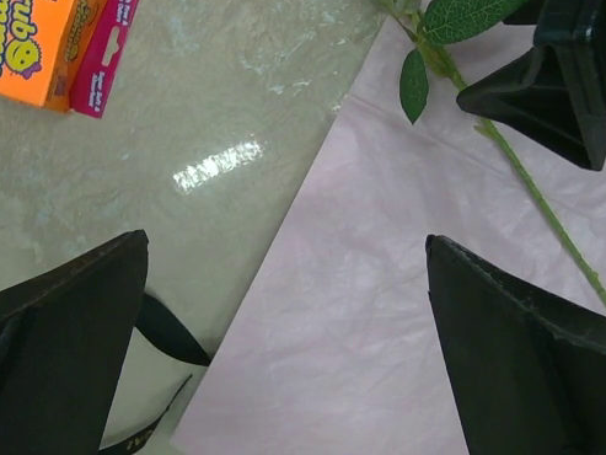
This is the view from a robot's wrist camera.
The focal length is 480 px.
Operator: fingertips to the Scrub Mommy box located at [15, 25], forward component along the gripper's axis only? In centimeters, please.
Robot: 17.6 centimeters.
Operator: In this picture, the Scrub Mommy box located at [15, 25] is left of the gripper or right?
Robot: Left.
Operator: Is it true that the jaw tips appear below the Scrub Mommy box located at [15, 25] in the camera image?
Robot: Yes.
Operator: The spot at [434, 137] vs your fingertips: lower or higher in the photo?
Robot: Higher.
